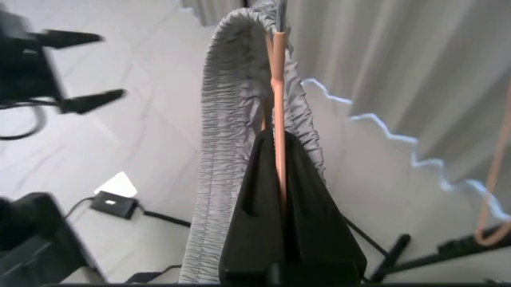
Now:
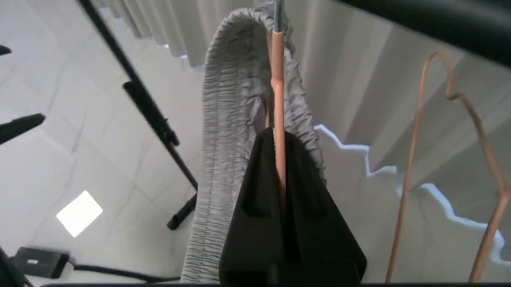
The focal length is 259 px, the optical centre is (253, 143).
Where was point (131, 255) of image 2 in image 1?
[191, 209]
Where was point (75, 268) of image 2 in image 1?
[144, 213]
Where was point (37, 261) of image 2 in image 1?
[114, 203]
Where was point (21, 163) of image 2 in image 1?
[99, 123]
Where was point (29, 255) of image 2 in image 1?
[107, 197]
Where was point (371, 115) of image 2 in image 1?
[426, 105]
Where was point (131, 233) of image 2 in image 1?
[191, 191]
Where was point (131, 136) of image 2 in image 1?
[194, 110]
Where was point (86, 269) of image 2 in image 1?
[153, 216]
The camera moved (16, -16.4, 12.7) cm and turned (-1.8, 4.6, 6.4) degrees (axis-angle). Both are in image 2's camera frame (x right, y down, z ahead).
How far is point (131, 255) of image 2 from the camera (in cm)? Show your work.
In image 1: (191, 209)
Lens distortion: small
Corrected for the turn = (191, 209) rotated by (1.8, -4.6, -6.4) degrees = (177, 209)
Shift in x = 177 - 131 = 46 px
Pixels from centre = 177 - 253 = -76 px
Depth = (focal length · move right - pixels from centre · move ahead) / shift = (259 · 16 - (-76) · 12.7) / 46 = (4144 - (-965.2)) / 46 = 5109.2 / 46 = 111.1 cm
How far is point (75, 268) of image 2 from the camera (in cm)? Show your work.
In image 1: (144, 213)
Lens distortion: small
Corrected for the turn = (144, 213) rotated by (1.8, -4.6, -6.4) degrees = (128, 220)
Shift in x = 128 - 75 = 53 px
Pixels from centre = 128 - 253 = -125 px
Depth = (focal length · move right - pixels from centre · move ahead) / shift = (259 · 16 - (-125) · 12.7) / 53 = (4144 - (-1587.5)) / 53 = 5731.5 / 53 = 108.1 cm
